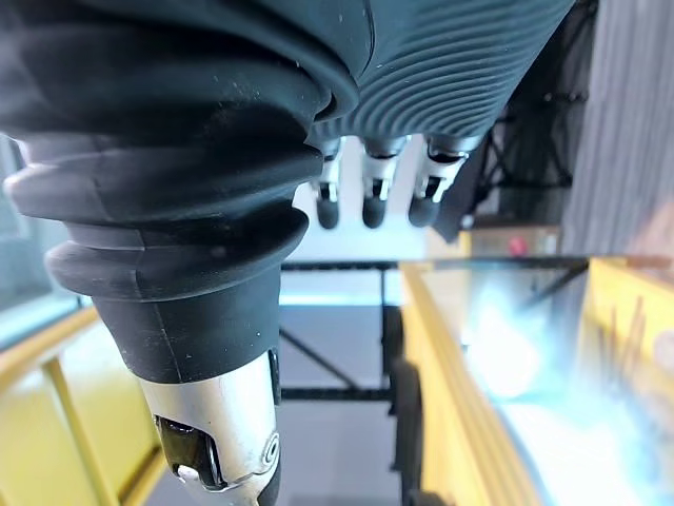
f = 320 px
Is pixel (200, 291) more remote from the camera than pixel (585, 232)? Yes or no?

no

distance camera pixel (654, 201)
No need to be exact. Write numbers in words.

seventy-nine centimetres

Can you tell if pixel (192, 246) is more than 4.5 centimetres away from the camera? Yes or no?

yes

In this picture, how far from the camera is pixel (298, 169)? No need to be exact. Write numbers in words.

seven centimetres

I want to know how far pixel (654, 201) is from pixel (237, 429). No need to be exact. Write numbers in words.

one hundred eleven centimetres

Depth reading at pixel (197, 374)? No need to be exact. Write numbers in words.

eight centimetres

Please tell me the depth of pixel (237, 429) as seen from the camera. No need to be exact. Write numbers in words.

nine centimetres

